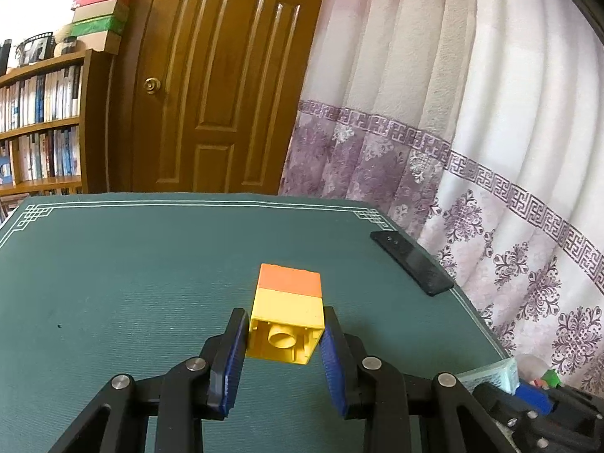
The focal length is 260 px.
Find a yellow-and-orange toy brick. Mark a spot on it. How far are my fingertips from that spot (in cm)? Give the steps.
Where the fingertips would meet: at (280, 316), depth ≈ 13.1 cm
Yellow-and-orange toy brick: at (288, 310), depth ≈ 10.9 cm
Ahead = object depth − fingertip depth = 10.9 − 13.1 = -2.2 cm
Right of the fingertips ≈ 0.3 cm
Down from the fingertips ≈ -0.9 cm
Straight-line distance = √(ahead² + right² + down²) = √((-2.2)² + 0.3² + (-0.9)²) = 2.4 cm
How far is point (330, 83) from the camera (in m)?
0.646
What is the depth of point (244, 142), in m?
1.107
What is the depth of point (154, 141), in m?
0.965
